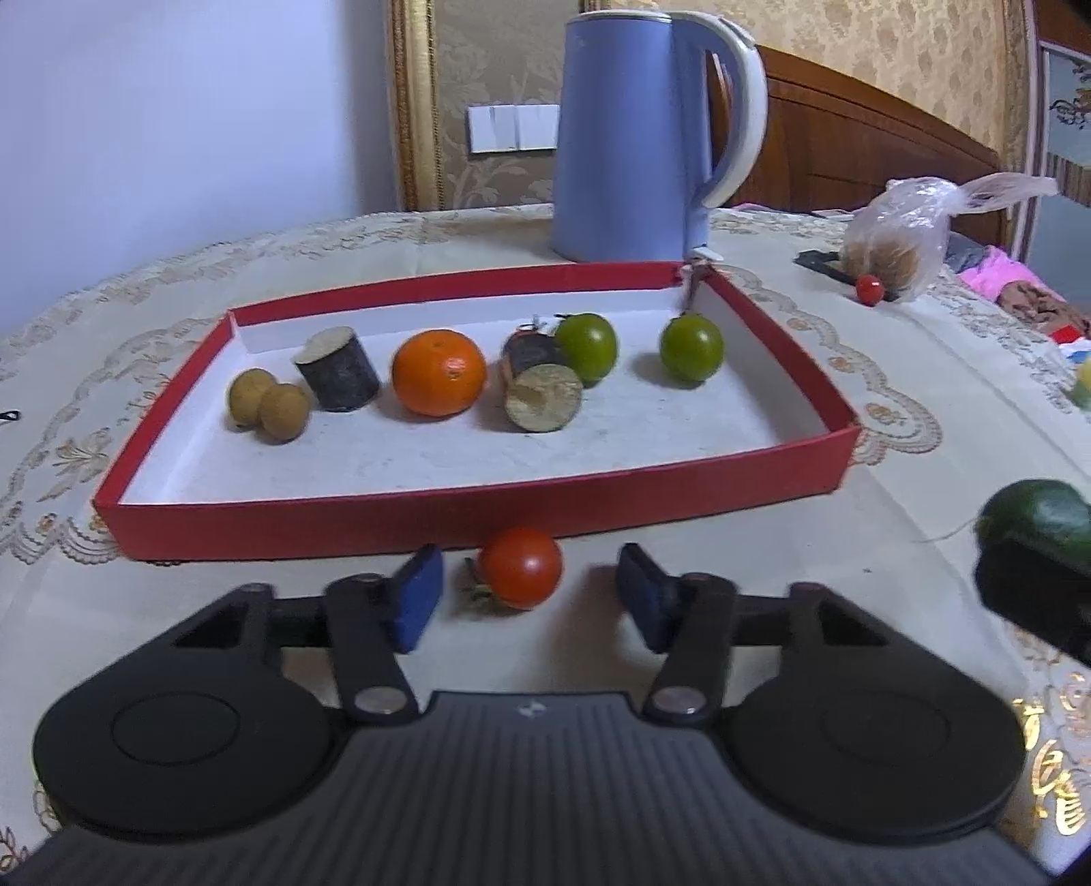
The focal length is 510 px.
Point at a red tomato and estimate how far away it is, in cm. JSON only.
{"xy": [520, 568], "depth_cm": 14.7}
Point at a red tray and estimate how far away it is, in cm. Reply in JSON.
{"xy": [478, 507], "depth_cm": 15.9}
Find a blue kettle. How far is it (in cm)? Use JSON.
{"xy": [648, 129], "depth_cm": 34.5}
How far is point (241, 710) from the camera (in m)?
0.052
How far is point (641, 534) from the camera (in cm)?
17.9
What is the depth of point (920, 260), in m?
0.349
